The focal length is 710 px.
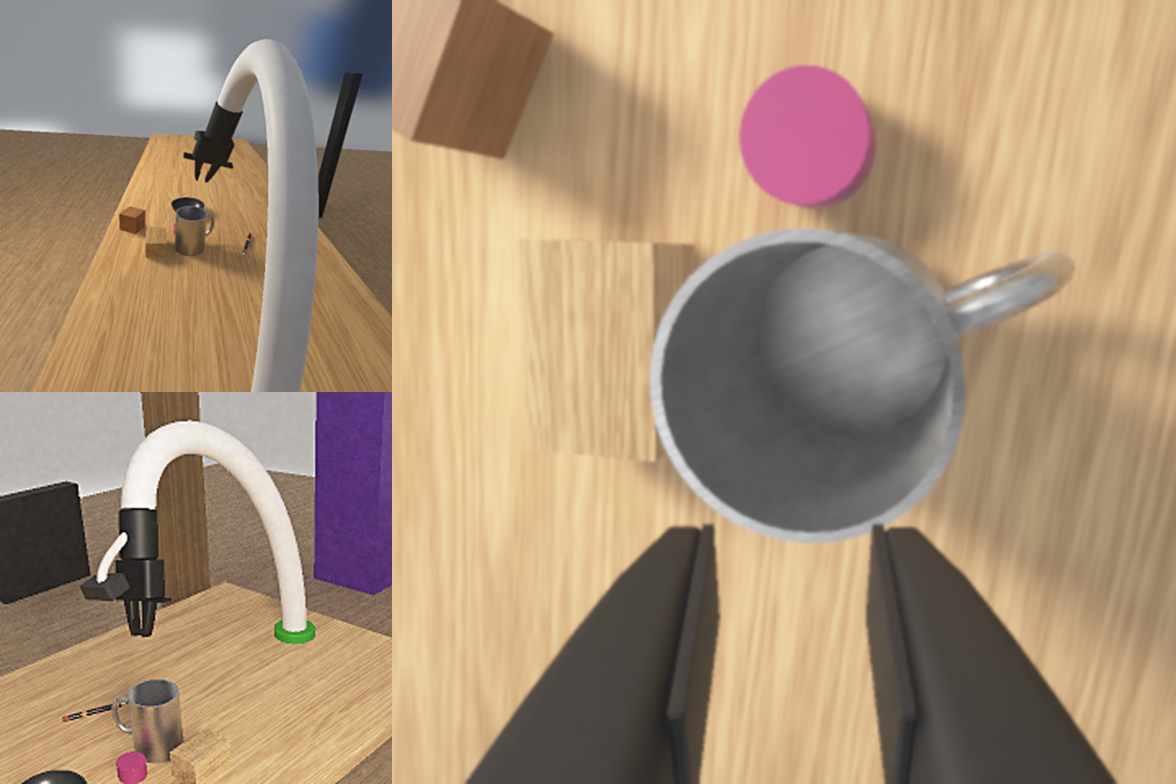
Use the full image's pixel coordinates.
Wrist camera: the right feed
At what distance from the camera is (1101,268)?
0.255 meters

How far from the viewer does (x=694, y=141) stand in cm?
27.7

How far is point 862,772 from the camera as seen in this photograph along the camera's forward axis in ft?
1.041

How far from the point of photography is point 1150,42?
238mm

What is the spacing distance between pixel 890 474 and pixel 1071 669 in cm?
14.3

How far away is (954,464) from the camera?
0.281 m

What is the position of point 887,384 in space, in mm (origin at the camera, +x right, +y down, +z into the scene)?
(40, -3, 276)

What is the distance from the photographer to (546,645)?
34.0 cm

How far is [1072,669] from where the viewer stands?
287 mm

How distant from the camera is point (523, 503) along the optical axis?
0.327 metres

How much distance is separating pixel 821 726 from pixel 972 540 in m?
0.112

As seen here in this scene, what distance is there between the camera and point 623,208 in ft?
0.947

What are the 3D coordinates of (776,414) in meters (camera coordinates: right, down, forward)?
(-0.003, 0.009, 0.272)

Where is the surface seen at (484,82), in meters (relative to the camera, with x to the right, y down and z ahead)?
(-0.109, -0.113, 0.261)

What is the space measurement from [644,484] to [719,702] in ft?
0.355

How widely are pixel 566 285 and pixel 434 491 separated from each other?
0.147m
